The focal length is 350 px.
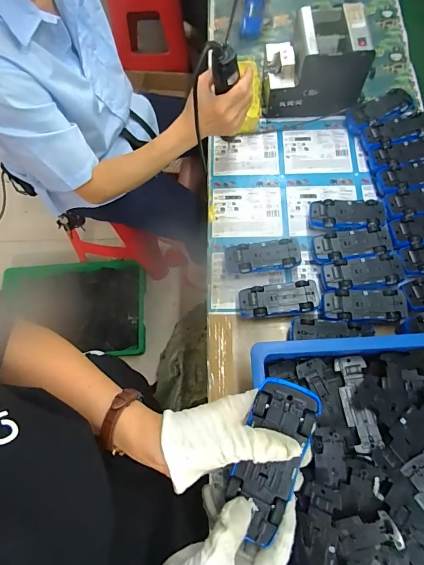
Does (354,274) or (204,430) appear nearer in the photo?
(204,430)

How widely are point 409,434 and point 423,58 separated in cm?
82.9

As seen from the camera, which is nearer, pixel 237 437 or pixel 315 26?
pixel 237 437

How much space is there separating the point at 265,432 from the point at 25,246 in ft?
4.827

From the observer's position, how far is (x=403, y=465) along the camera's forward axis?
432 mm

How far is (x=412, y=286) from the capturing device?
0.571 metres

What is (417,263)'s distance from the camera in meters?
0.584

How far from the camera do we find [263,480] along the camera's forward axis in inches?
11.28

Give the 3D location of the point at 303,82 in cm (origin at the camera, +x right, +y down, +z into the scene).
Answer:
(17.4, -38.2, 67.2)

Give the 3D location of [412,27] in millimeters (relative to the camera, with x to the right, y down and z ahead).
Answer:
(477, -610, 838)

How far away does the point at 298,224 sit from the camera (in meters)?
0.662

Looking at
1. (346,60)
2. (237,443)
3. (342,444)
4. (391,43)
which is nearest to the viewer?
(237,443)

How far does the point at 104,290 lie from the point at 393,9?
119.5cm

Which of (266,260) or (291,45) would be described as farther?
(291,45)

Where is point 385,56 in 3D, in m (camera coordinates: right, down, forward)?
(0.388, -0.504, 0.785)

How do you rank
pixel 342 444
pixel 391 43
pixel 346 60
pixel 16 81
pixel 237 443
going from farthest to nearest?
pixel 391 43 > pixel 346 60 > pixel 16 81 > pixel 342 444 > pixel 237 443

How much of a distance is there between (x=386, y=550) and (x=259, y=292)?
376 mm

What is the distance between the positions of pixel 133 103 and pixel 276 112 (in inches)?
17.78

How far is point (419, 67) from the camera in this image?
0.812 m

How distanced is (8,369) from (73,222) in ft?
2.391

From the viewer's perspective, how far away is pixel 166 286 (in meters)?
1.360

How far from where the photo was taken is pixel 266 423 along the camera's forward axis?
0.957 ft

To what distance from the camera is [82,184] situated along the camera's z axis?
0.673m
